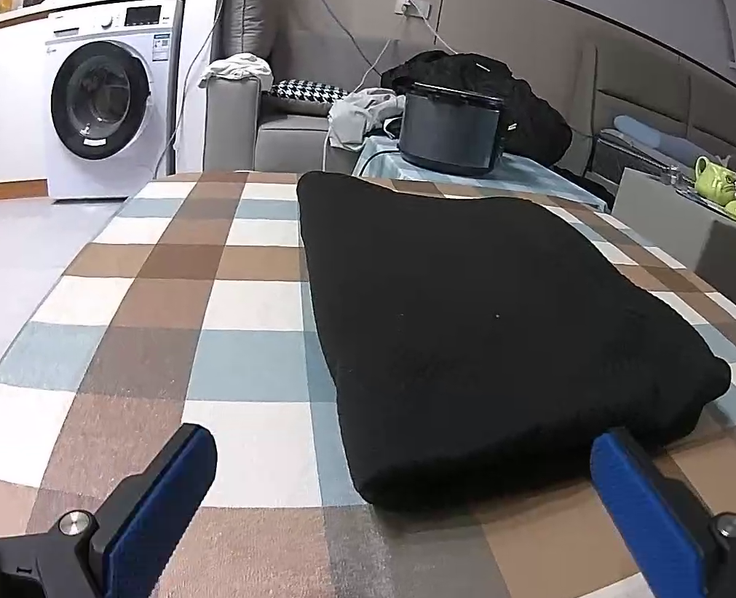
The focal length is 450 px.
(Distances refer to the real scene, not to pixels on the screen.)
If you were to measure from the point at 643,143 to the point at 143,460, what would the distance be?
3.128 metres

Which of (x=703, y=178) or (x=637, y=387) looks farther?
(x=703, y=178)

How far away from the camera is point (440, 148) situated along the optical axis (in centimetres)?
117.4

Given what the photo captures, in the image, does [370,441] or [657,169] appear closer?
[370,441]

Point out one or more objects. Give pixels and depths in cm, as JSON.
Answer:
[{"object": "checked desk", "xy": [182, 307], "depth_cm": 33.2}, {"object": "black garment", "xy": [488, 337], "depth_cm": 28.3}]

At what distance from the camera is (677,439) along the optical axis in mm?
248

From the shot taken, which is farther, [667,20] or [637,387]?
[667,20]

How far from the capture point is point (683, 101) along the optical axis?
2798mm

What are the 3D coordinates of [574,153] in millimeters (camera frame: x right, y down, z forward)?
(1447, -1037, 2816)

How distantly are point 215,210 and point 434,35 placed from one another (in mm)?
2643

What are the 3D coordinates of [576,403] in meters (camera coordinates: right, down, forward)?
(0.117, 0.059, 0.229)

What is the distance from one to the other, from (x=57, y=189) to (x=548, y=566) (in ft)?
8.112

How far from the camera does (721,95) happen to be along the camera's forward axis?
281.6 cm

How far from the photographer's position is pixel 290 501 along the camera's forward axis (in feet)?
0.655

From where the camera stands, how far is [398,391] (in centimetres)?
23.0

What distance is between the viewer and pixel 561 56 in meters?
2.669

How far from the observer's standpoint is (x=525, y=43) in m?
2.614

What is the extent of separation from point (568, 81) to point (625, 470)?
343.2cm
